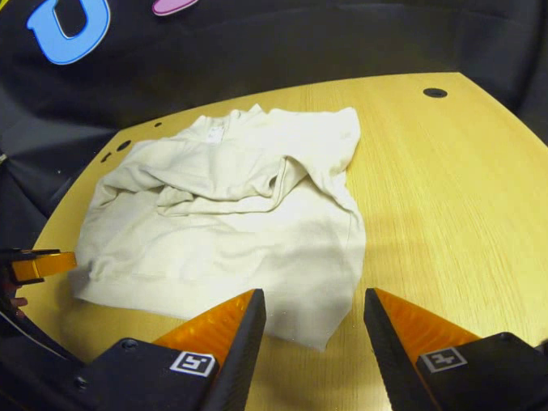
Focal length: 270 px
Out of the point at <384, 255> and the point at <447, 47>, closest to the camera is the point at <384, 255>.
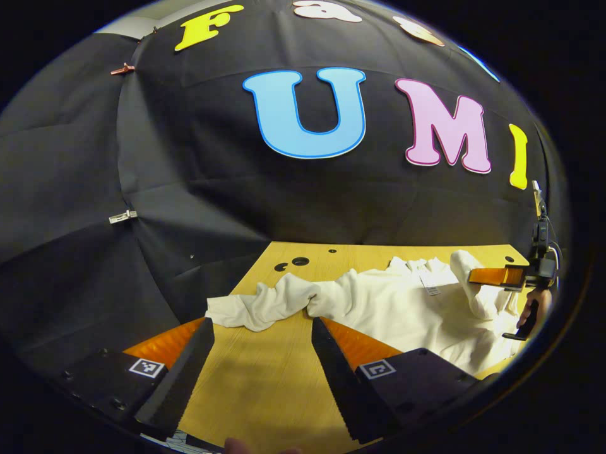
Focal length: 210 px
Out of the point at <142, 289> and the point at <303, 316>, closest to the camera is the point at <303, 316>.
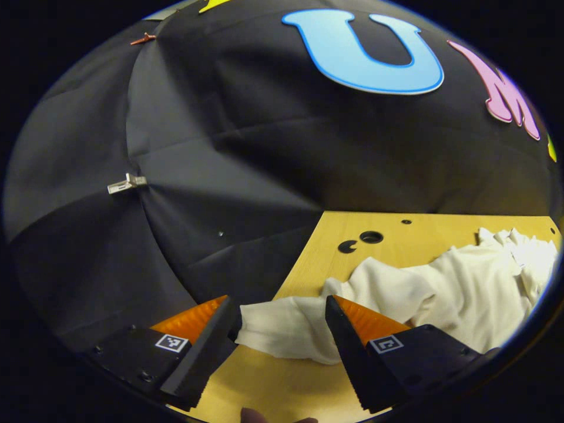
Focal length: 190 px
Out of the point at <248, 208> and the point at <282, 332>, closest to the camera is the point at <282, 332>.
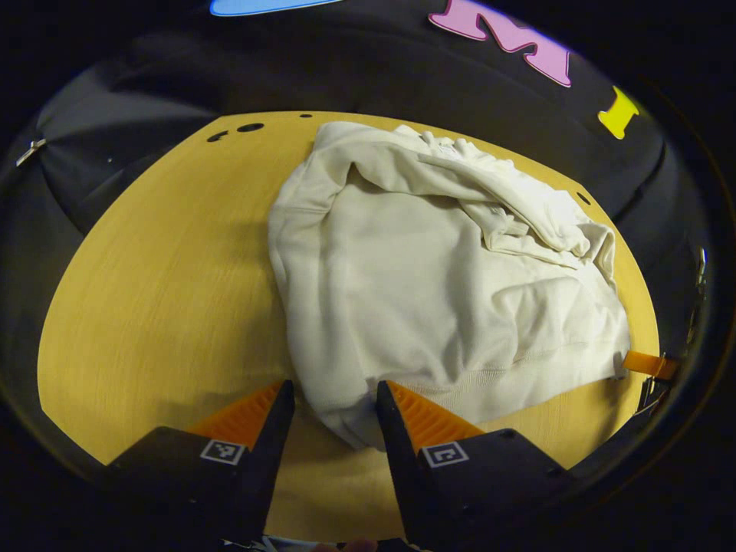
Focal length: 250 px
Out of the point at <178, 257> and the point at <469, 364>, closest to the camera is the point at <469, 364>.
